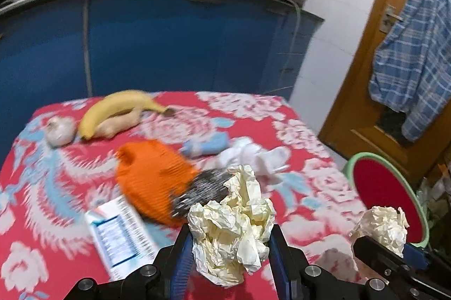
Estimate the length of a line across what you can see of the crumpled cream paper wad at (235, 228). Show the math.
Actual size ≈ 5.4 cm
Edge pixels: (196, 266), (268, 197)
Size in the image = √((268 − 196)² + (266 − 197)²) = 100 px
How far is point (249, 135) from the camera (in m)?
0.350
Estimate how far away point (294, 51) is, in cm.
106.5
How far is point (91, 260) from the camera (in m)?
0.165
